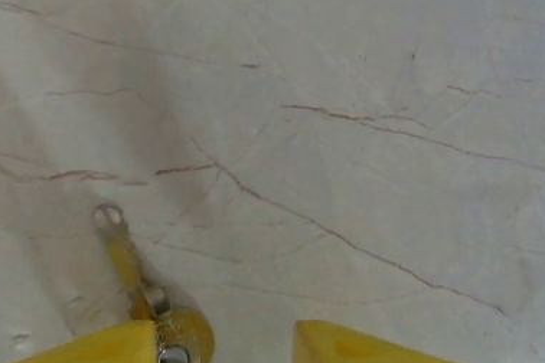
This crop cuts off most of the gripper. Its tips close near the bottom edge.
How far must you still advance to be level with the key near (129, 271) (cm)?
0.9 centimetres.
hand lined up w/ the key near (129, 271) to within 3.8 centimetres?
Yes.
